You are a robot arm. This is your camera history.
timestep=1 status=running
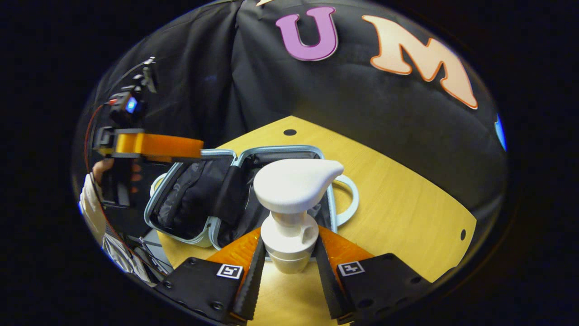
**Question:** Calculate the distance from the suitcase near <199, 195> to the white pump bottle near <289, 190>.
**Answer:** I'd say 0.34 m.

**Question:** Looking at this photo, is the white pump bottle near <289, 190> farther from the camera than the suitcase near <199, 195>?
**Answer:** no

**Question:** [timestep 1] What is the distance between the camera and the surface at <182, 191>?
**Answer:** Its depth is about 0.32 m.

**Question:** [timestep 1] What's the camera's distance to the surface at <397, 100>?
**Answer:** About 0.31 m.

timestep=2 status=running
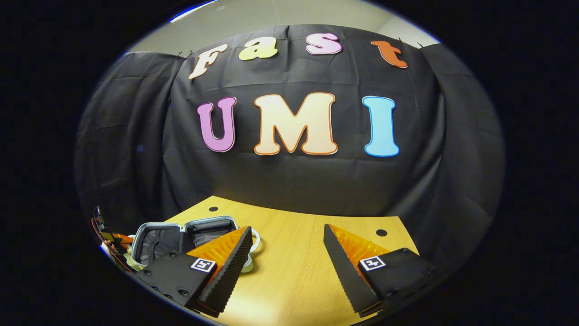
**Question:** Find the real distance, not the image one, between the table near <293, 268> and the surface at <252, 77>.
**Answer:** About 0.98 m apart.

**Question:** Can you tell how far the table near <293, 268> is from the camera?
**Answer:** Roughly 0.37 m.

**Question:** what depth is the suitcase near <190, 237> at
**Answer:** About 0.41 m from the camera.

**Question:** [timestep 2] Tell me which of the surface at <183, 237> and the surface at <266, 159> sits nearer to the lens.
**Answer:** Closer: the surface at <183, 237>

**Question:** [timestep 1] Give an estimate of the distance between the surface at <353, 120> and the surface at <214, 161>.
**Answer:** I get 0.52 m.

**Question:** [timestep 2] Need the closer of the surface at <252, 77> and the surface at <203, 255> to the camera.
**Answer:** The surface at <203, 255> sits closer.

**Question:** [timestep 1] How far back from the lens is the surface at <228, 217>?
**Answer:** That's 0.26 m.

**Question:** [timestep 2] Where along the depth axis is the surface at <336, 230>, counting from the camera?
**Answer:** 0.12 m or so.

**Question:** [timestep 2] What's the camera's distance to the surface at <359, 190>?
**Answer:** Its depth is about 0.62 m.

